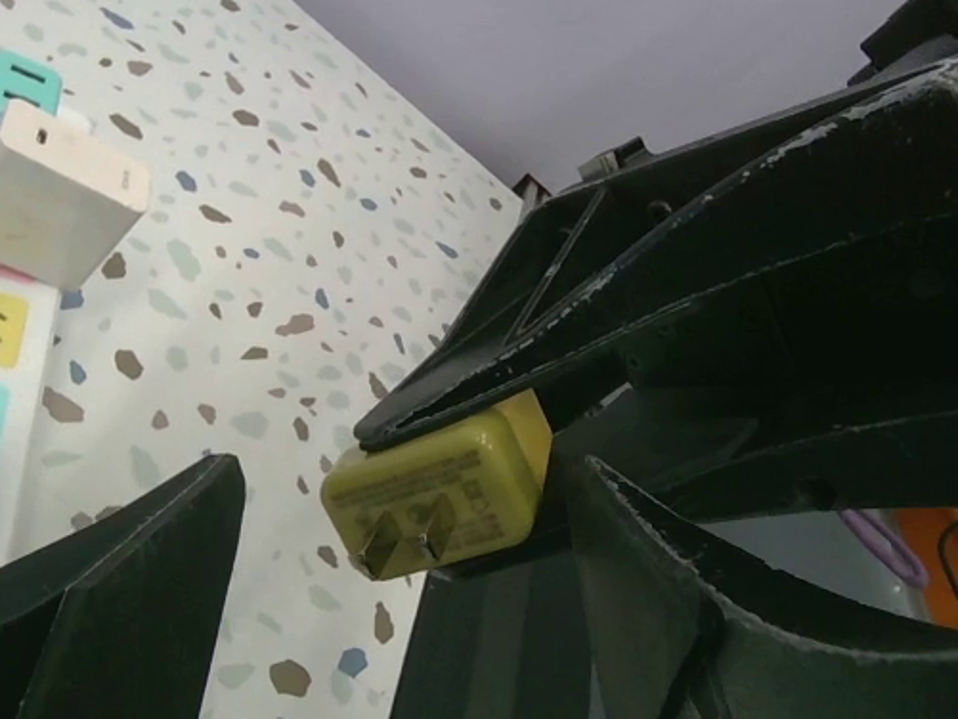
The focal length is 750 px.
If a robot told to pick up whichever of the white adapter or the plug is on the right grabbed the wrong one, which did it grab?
the white adapter
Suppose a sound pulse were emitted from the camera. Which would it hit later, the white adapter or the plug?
the white adapter
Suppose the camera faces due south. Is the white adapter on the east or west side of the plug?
east
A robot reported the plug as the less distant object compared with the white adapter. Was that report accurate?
yes
